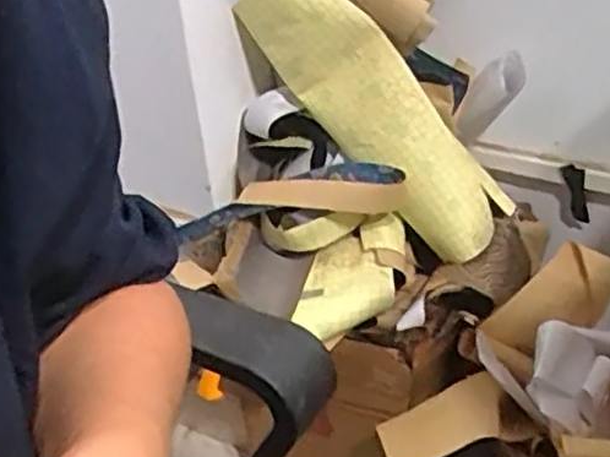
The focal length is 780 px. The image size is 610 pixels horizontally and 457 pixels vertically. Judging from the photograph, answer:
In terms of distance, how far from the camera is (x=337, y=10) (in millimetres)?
788

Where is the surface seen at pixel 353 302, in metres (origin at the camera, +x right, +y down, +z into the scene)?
(0.050, 0.074, 0.791)

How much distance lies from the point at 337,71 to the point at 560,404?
1.347ft

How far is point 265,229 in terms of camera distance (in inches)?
33.68

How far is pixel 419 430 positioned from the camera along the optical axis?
83.4 cm

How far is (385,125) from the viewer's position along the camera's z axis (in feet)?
2.662

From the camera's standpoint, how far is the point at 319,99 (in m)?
0.835

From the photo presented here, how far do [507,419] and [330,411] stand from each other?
0.199 meters

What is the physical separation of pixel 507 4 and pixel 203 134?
1.449 feet

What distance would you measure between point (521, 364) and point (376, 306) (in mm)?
186

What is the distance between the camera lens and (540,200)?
0.992 metres

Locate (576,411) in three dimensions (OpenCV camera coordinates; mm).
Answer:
(275, 185, 778)

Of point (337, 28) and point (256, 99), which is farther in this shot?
point (256, 99)

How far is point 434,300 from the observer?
0.821m

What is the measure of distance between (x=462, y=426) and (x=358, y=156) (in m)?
0.307

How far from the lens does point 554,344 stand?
29.85 inches

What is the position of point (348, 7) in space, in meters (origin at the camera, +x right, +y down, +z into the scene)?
(0.045, -0.224, 0.788)

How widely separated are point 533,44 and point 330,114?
308 millimetres

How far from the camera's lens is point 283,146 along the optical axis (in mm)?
885

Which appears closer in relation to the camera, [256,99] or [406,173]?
[406,173]

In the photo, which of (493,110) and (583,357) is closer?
(583,357)
